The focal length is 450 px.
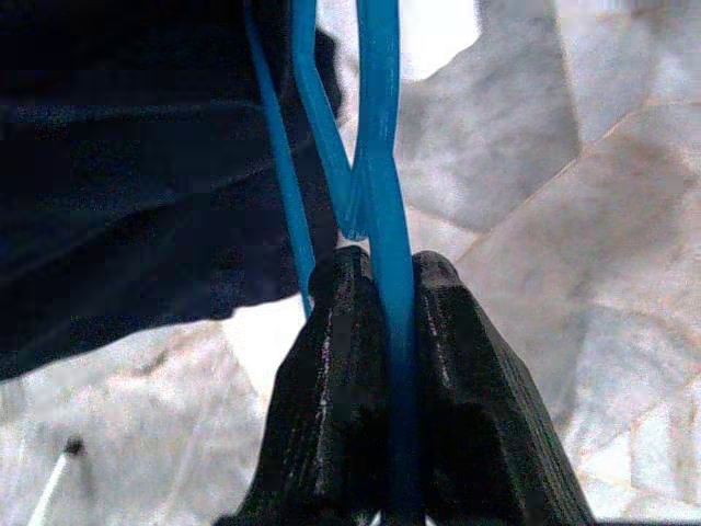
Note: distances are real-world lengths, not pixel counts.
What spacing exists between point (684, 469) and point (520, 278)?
1.045 feet

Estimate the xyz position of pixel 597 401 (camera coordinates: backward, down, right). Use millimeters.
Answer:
(-620, 199, 347)

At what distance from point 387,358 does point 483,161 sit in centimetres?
70.0

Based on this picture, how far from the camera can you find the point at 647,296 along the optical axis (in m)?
0.619

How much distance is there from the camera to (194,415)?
802 mm

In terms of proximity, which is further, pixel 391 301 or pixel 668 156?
pixel 668 156

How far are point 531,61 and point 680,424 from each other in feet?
1.882

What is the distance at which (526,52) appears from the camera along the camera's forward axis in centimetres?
71.9

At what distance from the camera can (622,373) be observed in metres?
0.616

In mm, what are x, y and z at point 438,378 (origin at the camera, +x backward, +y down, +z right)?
(-61, 16, 12)

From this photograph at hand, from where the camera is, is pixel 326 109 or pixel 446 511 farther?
pixel 326 109

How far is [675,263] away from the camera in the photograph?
61.6cm

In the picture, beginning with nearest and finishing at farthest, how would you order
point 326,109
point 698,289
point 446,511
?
1. point 446,511
2. point 326,109
3. point 698,289

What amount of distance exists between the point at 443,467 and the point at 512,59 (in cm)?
79.5

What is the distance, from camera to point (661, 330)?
0.610 metres

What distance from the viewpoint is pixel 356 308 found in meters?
0.071

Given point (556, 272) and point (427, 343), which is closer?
point (427, 343)

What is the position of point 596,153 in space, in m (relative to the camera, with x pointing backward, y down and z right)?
(-0.666, -0.160, 0.372)

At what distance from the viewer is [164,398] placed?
828 mm

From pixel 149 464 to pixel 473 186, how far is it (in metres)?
0.758

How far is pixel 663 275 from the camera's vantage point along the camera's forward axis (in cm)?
61.8

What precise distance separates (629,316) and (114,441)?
0.913m

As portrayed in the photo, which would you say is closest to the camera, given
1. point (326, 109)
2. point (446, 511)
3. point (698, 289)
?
point (446, 511)
